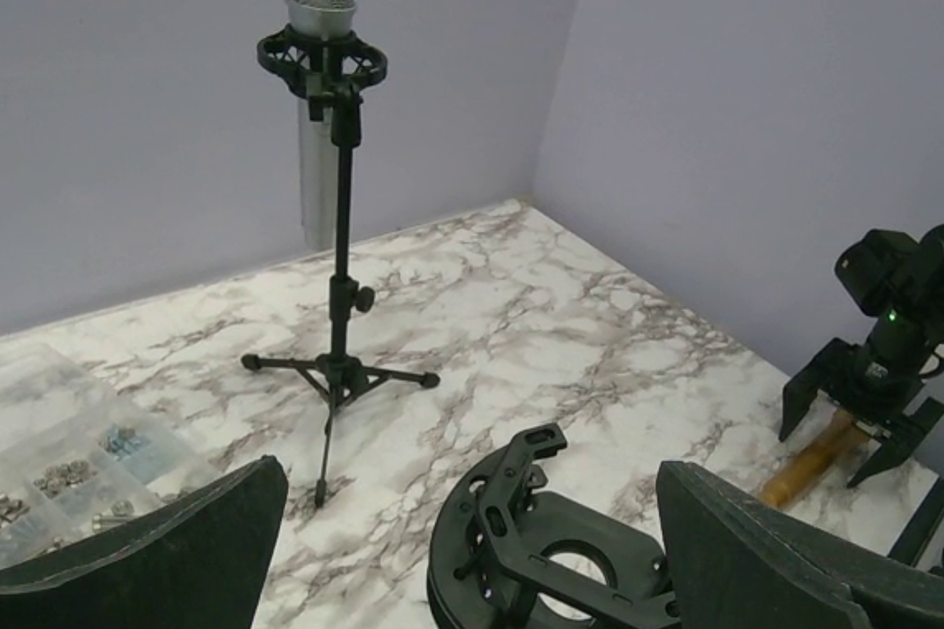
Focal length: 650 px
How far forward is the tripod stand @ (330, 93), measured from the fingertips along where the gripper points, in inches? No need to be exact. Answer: 14 inches.
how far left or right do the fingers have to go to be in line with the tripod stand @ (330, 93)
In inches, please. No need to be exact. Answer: 4 inches to the left.
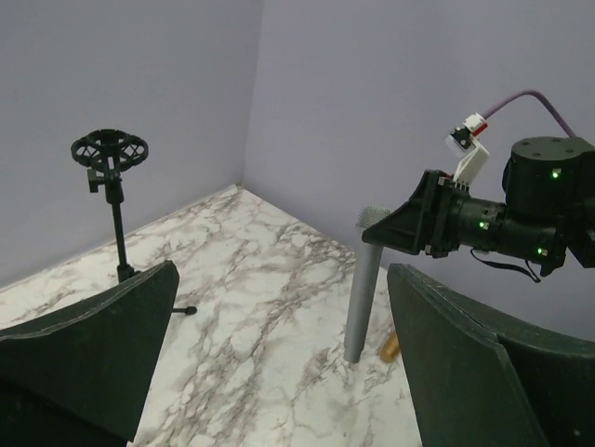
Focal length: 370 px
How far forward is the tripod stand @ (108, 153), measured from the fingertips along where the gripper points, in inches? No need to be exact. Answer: 11 inches.
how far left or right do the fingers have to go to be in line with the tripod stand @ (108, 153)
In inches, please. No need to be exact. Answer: 9 inches to the left.
